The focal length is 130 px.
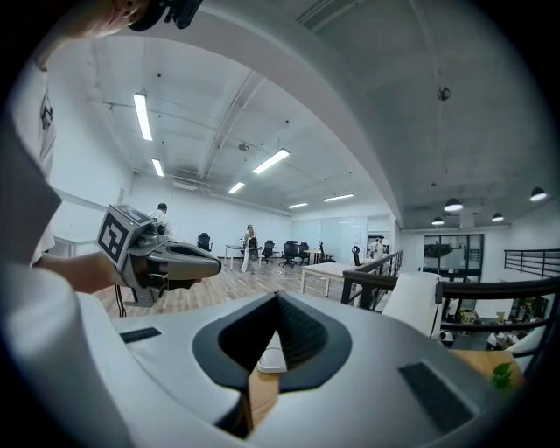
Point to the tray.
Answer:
(273, 360)

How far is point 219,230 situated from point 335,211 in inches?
197.18

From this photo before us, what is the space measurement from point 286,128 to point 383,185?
225.3 centimetres

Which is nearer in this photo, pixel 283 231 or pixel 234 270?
pixel 234 270

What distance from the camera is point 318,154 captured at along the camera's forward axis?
10.946ft

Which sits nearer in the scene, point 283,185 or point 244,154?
point 244,154

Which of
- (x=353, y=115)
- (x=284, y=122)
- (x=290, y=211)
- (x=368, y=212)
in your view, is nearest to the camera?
(x=353, y=115)

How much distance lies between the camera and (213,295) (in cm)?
213.0

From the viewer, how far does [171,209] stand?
429.8 centimetres

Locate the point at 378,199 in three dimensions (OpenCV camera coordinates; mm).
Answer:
(3796, -922, 4280)

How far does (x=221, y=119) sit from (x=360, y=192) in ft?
17.096

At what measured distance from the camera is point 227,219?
5439 mm

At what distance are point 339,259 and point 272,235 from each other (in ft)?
10.399

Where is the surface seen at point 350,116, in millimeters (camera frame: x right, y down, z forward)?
(560, -833, 787)

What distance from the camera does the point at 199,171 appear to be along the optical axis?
422.4 centimetres

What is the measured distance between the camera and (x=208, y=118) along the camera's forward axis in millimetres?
2023

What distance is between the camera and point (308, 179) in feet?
16.054

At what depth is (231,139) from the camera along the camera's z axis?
2905 mm
